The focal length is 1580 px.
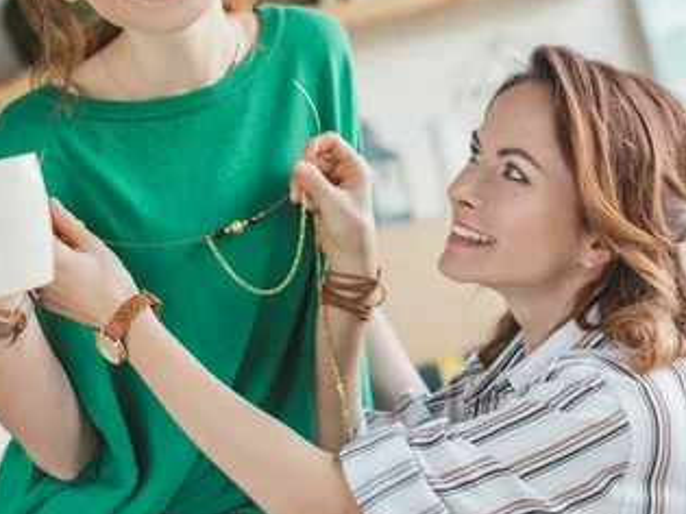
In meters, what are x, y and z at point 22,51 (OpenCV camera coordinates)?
(-0.66, -0.42, 3.27)

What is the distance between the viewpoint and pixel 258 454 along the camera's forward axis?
4.06ft

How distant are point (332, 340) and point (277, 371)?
0.07 m

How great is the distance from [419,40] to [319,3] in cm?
33

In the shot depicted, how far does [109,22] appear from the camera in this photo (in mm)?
1407

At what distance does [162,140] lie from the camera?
134cm

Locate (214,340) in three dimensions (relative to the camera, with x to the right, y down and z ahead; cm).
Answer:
(-11, 7, 136)

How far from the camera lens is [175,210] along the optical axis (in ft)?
4.40

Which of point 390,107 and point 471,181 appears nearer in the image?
point 471,181

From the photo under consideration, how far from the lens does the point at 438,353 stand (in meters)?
3.16

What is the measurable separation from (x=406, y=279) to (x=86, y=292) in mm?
1966

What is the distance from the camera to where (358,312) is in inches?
54.3

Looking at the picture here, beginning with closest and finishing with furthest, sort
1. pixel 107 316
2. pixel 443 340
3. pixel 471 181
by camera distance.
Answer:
1. pixel 107 316
2. pixel 471 181
3. pixel 443 340

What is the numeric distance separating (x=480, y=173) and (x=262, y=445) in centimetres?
37

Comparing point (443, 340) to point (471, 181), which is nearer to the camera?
point (471, 181)

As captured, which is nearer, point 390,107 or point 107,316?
point 107,316

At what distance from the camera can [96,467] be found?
1377 millimetres

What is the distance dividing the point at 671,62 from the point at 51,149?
102 inches

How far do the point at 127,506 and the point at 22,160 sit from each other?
1.30 feet

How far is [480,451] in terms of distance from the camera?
4.27ft

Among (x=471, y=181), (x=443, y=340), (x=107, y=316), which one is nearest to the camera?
(x=107, y=316)

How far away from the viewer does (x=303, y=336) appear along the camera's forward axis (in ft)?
4.66

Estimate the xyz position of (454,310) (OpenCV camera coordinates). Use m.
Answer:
(0.22, 0.11, 3.16)
